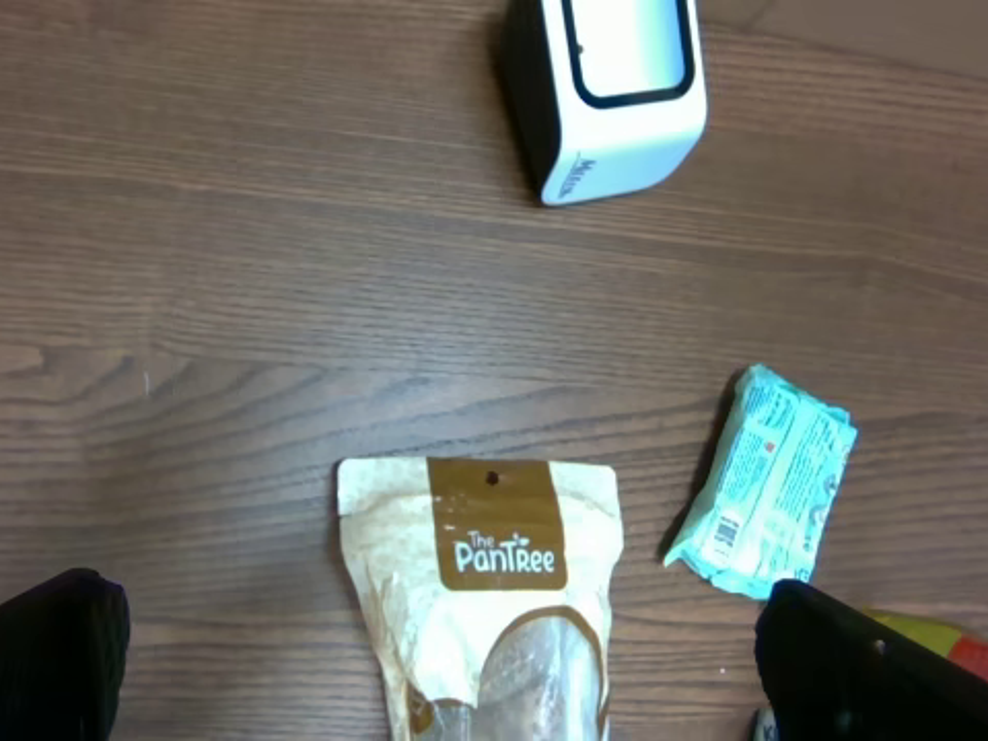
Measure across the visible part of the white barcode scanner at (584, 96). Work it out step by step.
Actual span ~ 10.3 cm
Opposite edges: (510, 106), (705, 82)
Span in pixels = sqrt((705 - 510)**2 + (106 - 82)**2) = 196 px
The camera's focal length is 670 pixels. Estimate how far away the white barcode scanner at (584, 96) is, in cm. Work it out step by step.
Depth = focal length * actual span / span in pixels = 670 * 10.3 / 196 = 35.2 cm
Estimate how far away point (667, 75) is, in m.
0.340
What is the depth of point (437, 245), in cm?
37.0
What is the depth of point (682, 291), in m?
0.402
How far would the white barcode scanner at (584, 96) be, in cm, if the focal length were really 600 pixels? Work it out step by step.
Depth = focal length * actual span / span in pixels = 600 * 10.3 / 196 = 31.5 cm
